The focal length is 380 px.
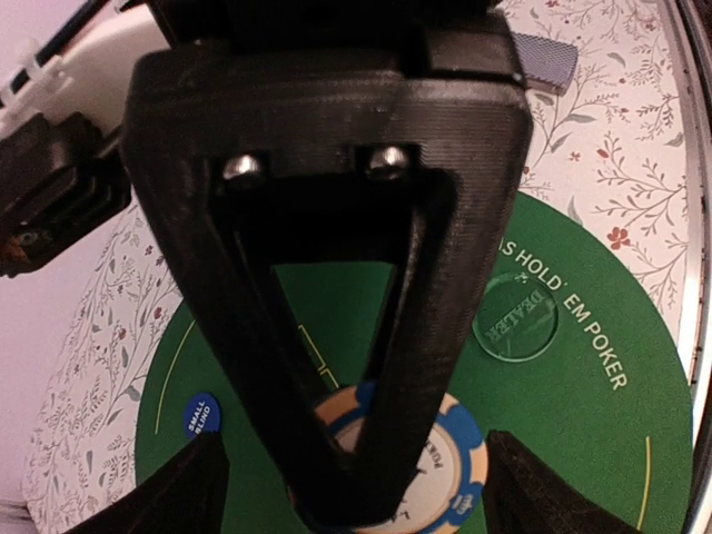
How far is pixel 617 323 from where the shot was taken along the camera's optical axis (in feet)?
0.668

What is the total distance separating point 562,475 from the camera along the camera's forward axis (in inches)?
7.12

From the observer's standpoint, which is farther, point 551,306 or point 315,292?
point 315,292

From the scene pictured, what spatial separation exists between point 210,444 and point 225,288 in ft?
0.180

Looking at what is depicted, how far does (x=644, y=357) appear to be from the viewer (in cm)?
18.7

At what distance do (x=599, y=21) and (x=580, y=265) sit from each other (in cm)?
32.2

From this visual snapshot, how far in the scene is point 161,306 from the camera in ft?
1.302

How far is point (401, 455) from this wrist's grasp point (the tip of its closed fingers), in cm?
4.3

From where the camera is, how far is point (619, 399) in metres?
0.184

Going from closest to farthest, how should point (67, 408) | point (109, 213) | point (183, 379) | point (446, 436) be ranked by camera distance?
point (446, 436) < point (109, 213) < point (183, 379) < point (67, 408)

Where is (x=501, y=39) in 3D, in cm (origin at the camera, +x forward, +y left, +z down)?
(5.1, -2.4, -3.6)

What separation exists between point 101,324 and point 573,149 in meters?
0.588

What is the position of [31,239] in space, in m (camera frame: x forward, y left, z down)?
(0.082, 0.092, -0.006)

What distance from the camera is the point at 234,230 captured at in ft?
0.199

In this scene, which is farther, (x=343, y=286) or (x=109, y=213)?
(x=343, y=286)

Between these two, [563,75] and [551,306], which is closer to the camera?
[551,306]

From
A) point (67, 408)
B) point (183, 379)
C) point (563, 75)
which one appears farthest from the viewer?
point (67, 408)

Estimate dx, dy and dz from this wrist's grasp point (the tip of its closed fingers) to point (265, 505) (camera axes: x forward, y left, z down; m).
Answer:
(0.154, 0.068, 0.137)

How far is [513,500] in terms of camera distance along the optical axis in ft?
0.238

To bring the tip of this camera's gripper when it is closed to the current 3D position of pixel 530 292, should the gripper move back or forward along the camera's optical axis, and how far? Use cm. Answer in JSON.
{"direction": "forward", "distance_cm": 14.5}

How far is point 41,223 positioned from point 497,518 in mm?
143

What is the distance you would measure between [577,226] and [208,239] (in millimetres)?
266

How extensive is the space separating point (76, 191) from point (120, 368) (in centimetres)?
40.7

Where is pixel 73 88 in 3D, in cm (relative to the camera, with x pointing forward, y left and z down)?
(7.1, 7.0, -4.4)

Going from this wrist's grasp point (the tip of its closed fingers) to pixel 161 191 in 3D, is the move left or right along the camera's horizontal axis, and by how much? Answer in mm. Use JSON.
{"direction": "left", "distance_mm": 28}

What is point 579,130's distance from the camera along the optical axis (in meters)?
0.274

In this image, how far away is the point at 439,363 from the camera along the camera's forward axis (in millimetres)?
57
